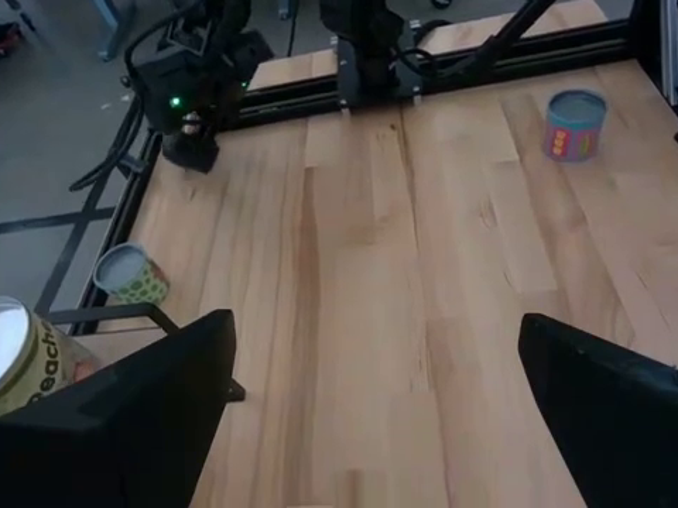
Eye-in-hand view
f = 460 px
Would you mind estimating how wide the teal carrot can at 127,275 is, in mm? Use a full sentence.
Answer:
To fit around the teal carrot can at 127,275, the fingers should spread 54mm.
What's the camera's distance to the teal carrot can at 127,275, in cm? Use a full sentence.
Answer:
Measured from the camera, the teal carrot can at 127,275 is 51.3cm away.
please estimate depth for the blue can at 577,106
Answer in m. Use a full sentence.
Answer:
The estimated depth of the blue can at 577,106 from the camera is 0.529m.
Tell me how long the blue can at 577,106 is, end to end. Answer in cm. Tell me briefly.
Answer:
Lengthwise, the blue can at 577,106 comes in at around 8.2cm.
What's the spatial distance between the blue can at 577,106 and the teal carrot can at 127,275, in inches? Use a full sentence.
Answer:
The segment joining the blue can at 577,106 and the teal carrot can at 127,275 has a length of 21.7in.
